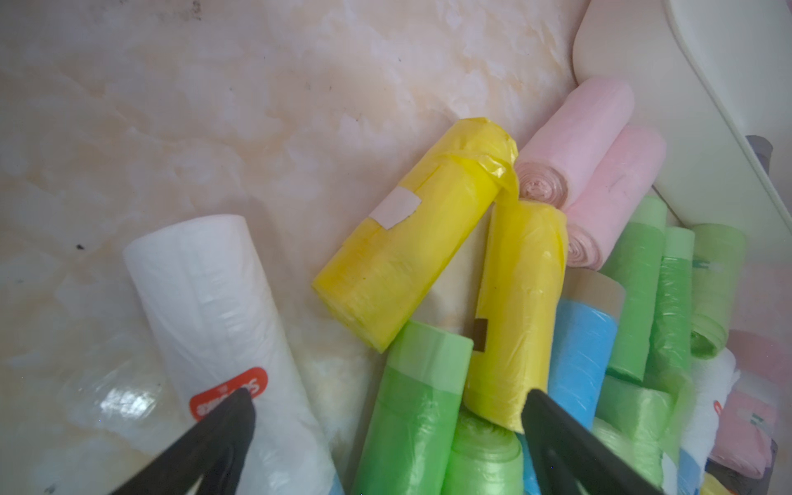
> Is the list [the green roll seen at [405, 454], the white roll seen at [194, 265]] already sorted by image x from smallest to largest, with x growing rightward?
no
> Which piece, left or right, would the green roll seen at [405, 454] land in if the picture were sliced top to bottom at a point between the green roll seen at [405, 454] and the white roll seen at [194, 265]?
right
